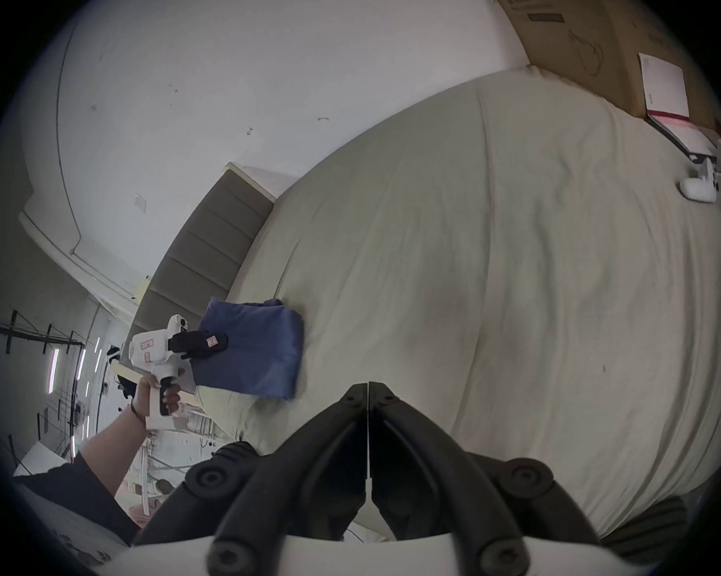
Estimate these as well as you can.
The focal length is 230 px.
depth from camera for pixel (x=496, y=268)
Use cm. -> Roughly 22.4 cm.
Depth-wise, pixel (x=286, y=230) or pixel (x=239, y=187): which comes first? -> That's pixel (x=286, y=230).
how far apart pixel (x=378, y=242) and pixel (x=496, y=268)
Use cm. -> approx 20.7 cm
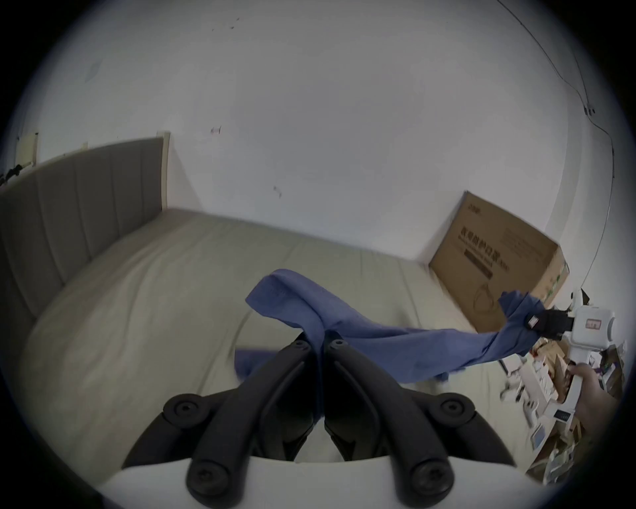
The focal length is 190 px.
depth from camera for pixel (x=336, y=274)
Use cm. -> Roughly 65.1 cm.
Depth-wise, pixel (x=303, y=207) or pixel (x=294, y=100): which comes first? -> That's pixel (x=294, y=100).
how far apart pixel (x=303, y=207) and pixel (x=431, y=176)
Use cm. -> approx 63.7 cm
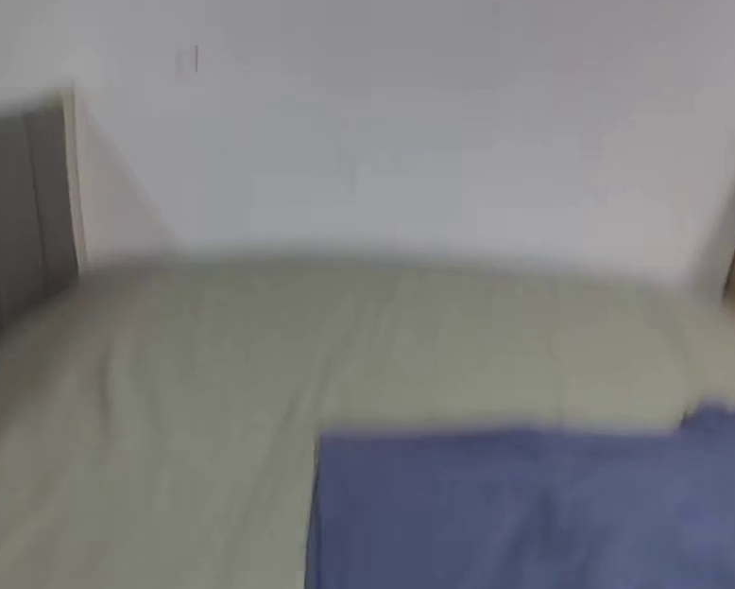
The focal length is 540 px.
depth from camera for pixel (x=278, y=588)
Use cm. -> Roughly 34.6 cm.
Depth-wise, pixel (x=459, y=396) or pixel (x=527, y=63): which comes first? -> That's pixel (x=459, y=396).
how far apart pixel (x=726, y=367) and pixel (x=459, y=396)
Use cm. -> approx 48.4 cm
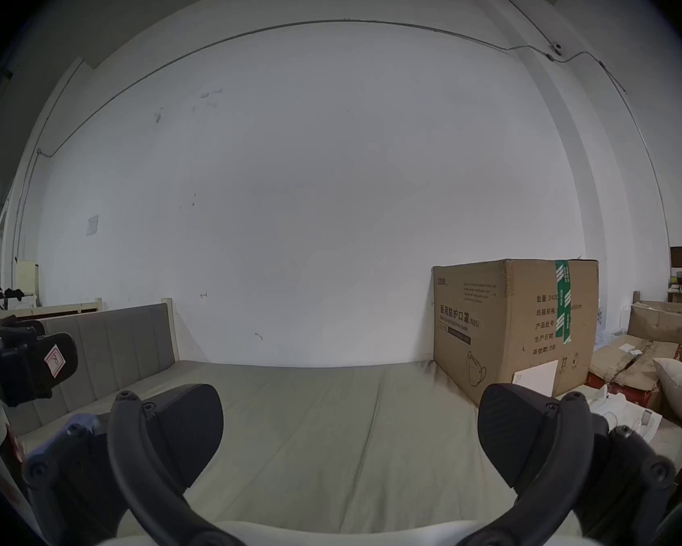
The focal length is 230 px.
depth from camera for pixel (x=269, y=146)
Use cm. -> Roughly 116.9 cm.
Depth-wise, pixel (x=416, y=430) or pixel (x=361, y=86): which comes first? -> That's pixel (x=416, y=430).
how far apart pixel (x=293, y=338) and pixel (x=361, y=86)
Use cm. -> approx 158.3 cm
